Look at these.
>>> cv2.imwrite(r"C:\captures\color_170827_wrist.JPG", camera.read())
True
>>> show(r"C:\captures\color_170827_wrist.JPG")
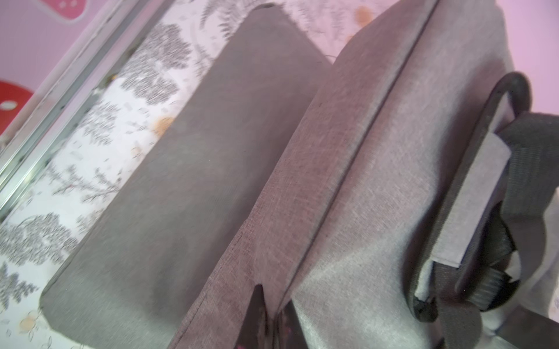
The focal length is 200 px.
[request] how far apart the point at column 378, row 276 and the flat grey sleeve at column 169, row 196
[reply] Approx. 19.6 cm.
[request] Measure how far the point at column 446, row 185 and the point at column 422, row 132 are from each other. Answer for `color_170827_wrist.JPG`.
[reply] Approx. 3.5 cm.
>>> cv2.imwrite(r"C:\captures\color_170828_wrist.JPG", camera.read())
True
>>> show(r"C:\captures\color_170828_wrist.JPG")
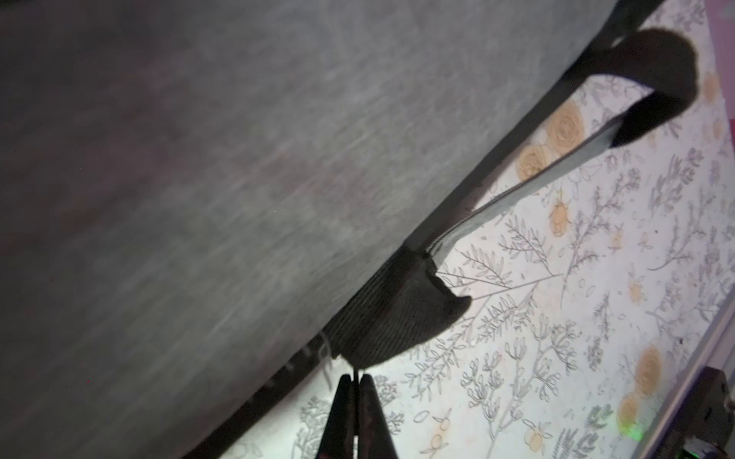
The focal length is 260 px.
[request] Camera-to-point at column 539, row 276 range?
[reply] Approx. 15.8 cm.
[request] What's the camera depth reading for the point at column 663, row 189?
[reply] Approx. 21.1 cm.
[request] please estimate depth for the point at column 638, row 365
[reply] Approx. 20.2 cm.
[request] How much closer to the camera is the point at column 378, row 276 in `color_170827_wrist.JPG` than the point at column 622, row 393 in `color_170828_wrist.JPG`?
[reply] 9.6 cm.
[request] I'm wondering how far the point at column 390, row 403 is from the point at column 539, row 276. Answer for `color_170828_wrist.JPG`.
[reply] Approx. 11.4 cm.
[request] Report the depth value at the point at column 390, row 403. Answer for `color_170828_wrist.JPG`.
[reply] Approx. 12.2 cm.
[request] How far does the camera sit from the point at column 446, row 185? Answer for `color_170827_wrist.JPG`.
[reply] Approx. 10.5 cm.
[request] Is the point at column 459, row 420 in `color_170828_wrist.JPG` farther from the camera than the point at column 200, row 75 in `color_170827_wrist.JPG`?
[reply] No.
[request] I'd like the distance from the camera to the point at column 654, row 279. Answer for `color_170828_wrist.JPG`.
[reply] Approx. 20.8 cm.
